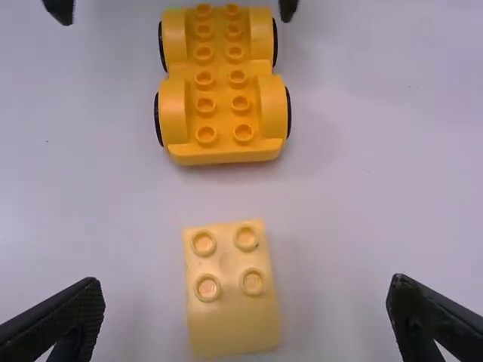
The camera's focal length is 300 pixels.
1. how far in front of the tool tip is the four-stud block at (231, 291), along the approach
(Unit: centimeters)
0.8
